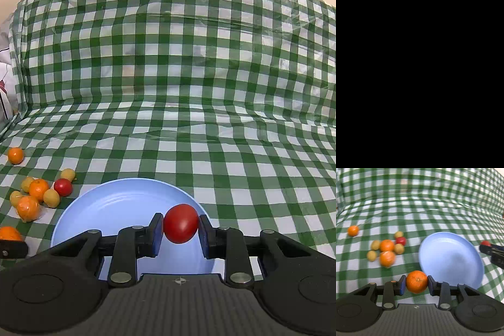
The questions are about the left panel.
**Question:** What's the z-distance of the blue plate @ (117,203) from the camera? I need it in millimetres. No need to be exact.
**Answer:** 283 mm

**Question:** What's the z-distance of the point at (164,123) from the camera? I need it in millimetres. No need to be exact.
**Answer:** 445 mm

**Question:** What's the z-distance of the red tomato @ (181,223) from the camera? I need it in millimetres. No need to be exact.
**Answer:** 126 mm

**Question:** What's the z-distance of the point at (52,171) from the camera? I need it in millimetres. No need to be exact.
**Answer:** 337 mm

